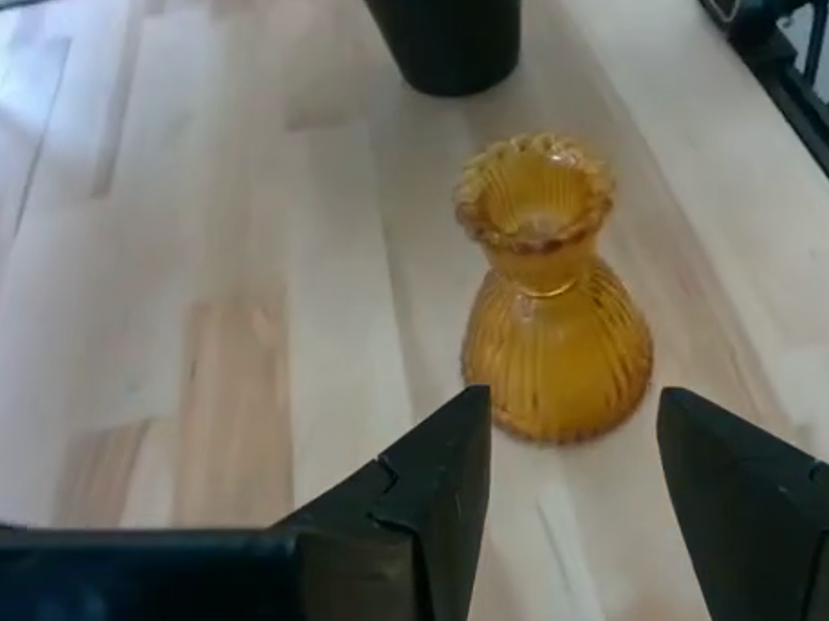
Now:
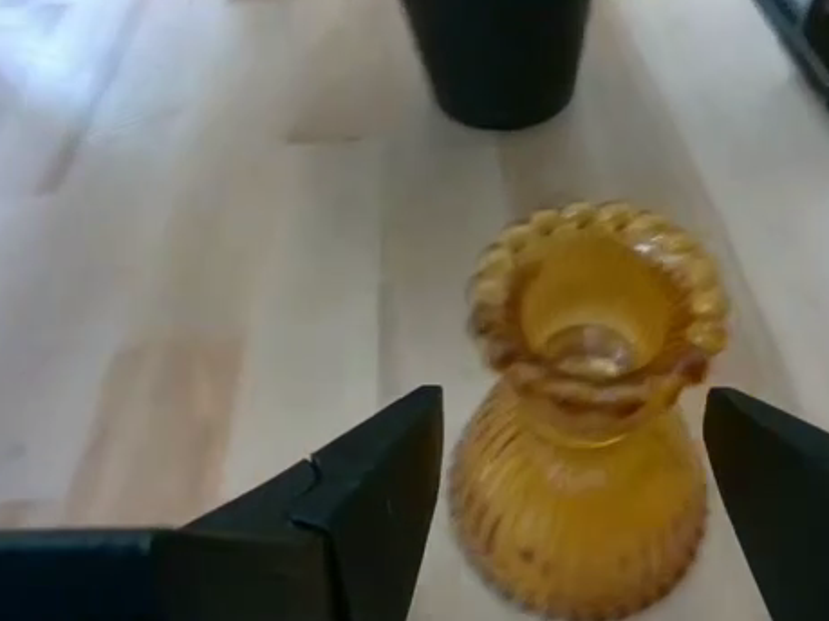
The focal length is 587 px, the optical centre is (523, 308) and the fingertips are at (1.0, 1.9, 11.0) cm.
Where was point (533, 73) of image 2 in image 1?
[484, 46]
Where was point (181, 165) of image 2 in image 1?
[204, 162]
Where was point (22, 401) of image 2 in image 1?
[124, 351]
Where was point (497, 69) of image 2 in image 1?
[453, 46]
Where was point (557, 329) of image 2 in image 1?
[516, 224]
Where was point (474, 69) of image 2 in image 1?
[434, 48]
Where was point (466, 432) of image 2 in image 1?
[471, 324]
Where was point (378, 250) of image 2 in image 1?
[377, 204]
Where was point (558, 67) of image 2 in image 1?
[505, 38]
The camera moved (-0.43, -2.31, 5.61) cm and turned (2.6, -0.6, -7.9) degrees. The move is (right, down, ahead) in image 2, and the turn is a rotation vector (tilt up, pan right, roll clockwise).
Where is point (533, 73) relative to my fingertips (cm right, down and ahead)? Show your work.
Same point in image 1: (484, 46)
Lens distortion: small
With the camera's turn undone = (484, 46) rotated by (-2.6, 0.6, 7.9) degrees = (525, 75)
Disparity in x = 525 - 533 = -8 px, too small to triangulate
Estimated depth ~ 23.7 cm
Right of the camera = (x - centre x) * depth / focal length = (533 - 523) * 23.7 / 587 = 0.4 cm
Down from the camera = (y - centre y) * depth / focal length = (73 - 308) * 23.7 / 587 = -9.5 cm
From the fingertips = (right, down, depth) - fingertips = (0.4, -9.5, 23.7) - (1.0, 1.9, 11.0) = (-0.6, -11.4, 12.7) cm
Would the fingertips close on that exact spot? no
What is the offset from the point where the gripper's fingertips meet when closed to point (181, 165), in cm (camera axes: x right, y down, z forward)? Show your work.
Same point in image 1: (204, 162)
Lens distortion: small
With the camera's turn undone = (204, 162) rotated by (-2.6, 0.6, 7.9) degrees = (236, 149)
Disparity in x = 236 - 181 = 55 px
Pixels from centre = 236 - 523 = -287 px
Depth = (focal length * move right - pixels from centre * move ahead) / disparity = (587 * (-0.43) - (-287) * 5.61) / 55 = (-252.41 - (-1610.07)) / 55 = 1357.66 / 55 = 24.7 cm
Right of the camera ~ -14.6 cm
Down from the camera ~ -6.1 cm
From the fingertips = (right, down, depth) - fingertips = (-14.6, -6.1, 24.7) - (1.0, 1.9, 11.0) = (-15.6, -8.0, 13.7) cm
Would the fingertips close on that exact spot? no
